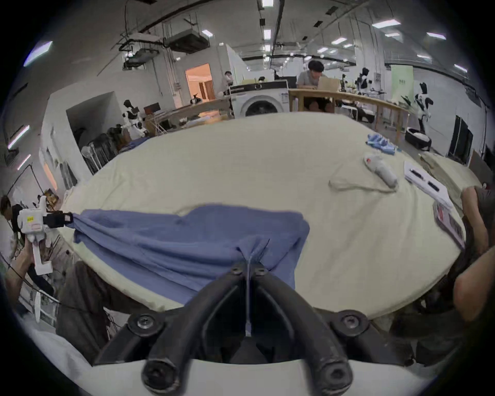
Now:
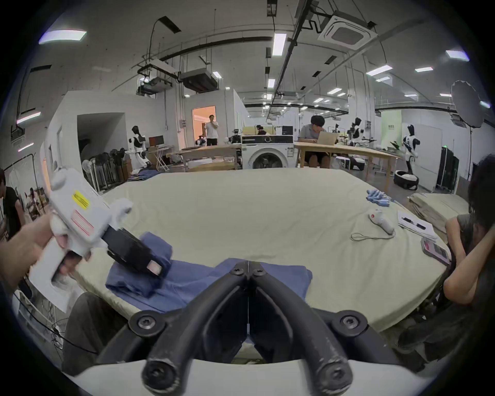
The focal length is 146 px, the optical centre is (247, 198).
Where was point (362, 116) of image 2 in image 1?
[370, 67]
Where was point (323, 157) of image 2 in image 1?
[326, 105]
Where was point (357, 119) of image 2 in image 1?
[365, 69]
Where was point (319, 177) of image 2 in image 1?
[313, 119]
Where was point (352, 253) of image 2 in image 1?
[327, 205]
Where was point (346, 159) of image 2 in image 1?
[353, 108]
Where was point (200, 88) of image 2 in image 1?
[189, 49]
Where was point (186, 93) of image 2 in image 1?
[176, 56]
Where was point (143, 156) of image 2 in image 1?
[140, 127]
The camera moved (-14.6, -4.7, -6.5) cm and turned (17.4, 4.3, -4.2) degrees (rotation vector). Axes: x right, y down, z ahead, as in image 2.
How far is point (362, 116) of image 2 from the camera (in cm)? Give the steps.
In image 1: (370, 67)
Lens distortion: too large to triangulate
Depth by eye ≈ 432.8 cm
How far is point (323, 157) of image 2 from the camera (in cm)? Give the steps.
In image 1: (326, 105)
Lens distortion: too large to triangulate
Depth by eye ≈ 206.0 cm
